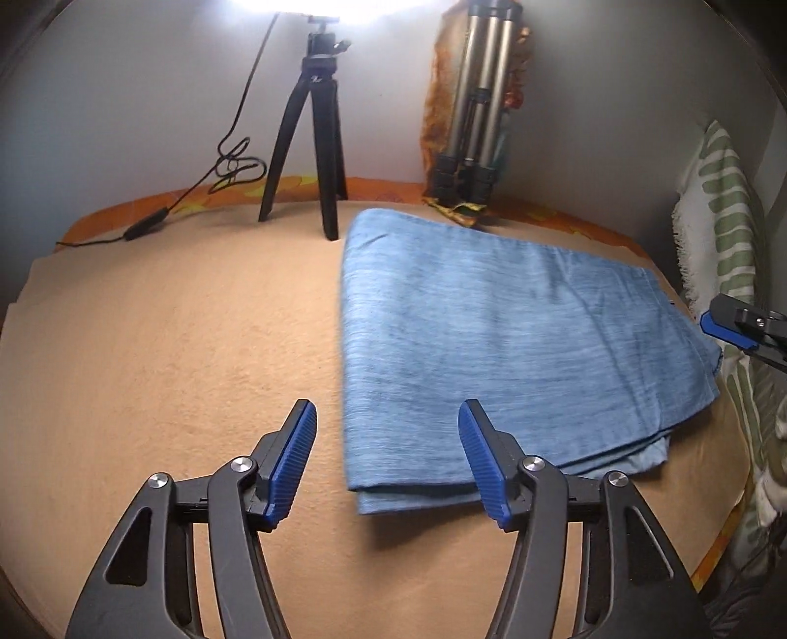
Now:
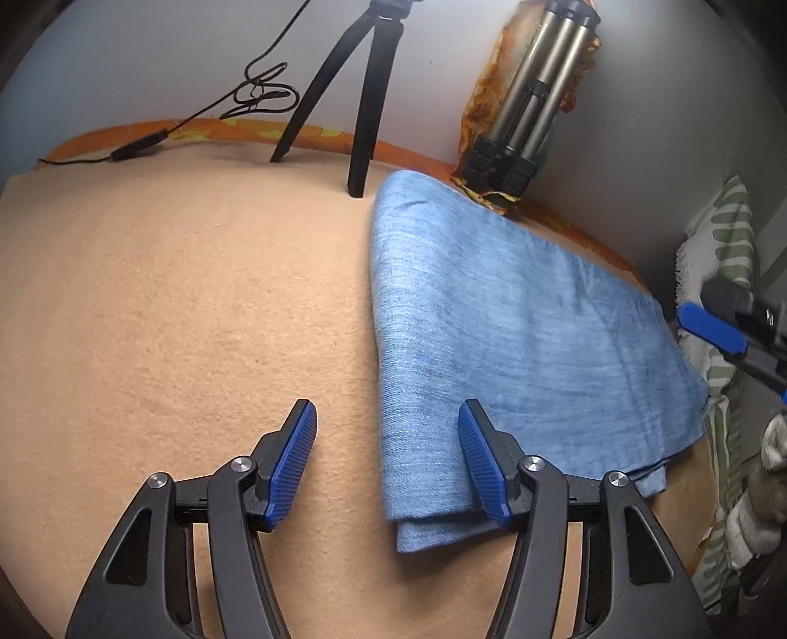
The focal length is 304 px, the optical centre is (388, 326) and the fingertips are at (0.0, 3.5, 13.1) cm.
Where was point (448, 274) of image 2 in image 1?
[404, 297]
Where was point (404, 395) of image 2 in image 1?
[356, 399]
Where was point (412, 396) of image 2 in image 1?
[363, 399]
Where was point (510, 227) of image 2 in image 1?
[475, 236]
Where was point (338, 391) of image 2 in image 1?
[323, 403]
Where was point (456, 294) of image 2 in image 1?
[413, 312]
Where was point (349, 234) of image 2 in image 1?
[328, 275]
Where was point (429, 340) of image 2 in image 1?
[379, 355]
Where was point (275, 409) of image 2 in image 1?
[278, 421]
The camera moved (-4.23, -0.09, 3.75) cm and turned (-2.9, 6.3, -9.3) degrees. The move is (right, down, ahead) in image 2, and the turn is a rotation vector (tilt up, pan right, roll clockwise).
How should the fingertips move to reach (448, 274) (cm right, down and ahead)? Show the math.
Same point in image 1: (404, 297)
Lens distortion: small
Corrected for the turn = (404, 297) rotated by (2.9, -6.3, 9.3) degrees = (376, 282)
Shift in x = 376 − 448 = -72 px
Pixels from centre = 376 − 388 = -12 px
Depth = (focal length × move right − pixels from centre × move ahead) ÷ shift = (304 × (-4.23) − (-12) × 3.75) ÷ (-72) = (-1285.92 − (-45)) ÷ (-72) = -1240.92 ÷ (-72) = 17.2 cm
Right of the camera = (x − centre x) × depth ÷ focal length = (448 − 388) × 17.2 ÷ 304 = 3.4 cm
Down from the camera = (y − centre y) × depth ÷ focal length = (274 − 326) × 17.2 ÷ 304 = -2.9 cm
From the fingertips = (right, down, depth) − fingertips = (3.4, -2.9, 17.2) − (0.0, 3.5, 13.1) = (3.4, -6.4, 4.1) cm
Would closing now pinch that exact spot? no
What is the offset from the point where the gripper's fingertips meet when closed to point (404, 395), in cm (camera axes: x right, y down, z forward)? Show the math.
Same point in image 1: (356, 399)
Lens distortion: small
Corrected for the turn = (356, 399) rotated by (2.9, -6.3, 9.3) degrees = (312, 375)
Shift in x = 312 − 404 = -92 px
Pixels from centre = 312 − 388 = -76 px
Depth = (focal length × move right − pixels from centre × move ahead) ÷ shift = (304 × (-4.23) − (-76) × 3.75) ÷ (-92) = (-1285.92 − (-285)) ÷ (-92) = -1000.92 ÷ (-92) = 10.9 cm
Right of the camera = (x − centre x) × depth ÷ focal length = (404 − 388) × 10.9 ÷ 304 = 0.6 cm
Down from the camera = (y − centre y) × depth ÷ focal length = (395 − 326) × 10.9 ÷ 304 = 2.5 cm
From the fingertips = (right, down, depth) − fingertips = (0.6, 2.5, 10.9) − (0.0, 3.5, 13.1) = (0.6, -1.0, -2.2) cm
Would closing now pinch that exact spot? maybe
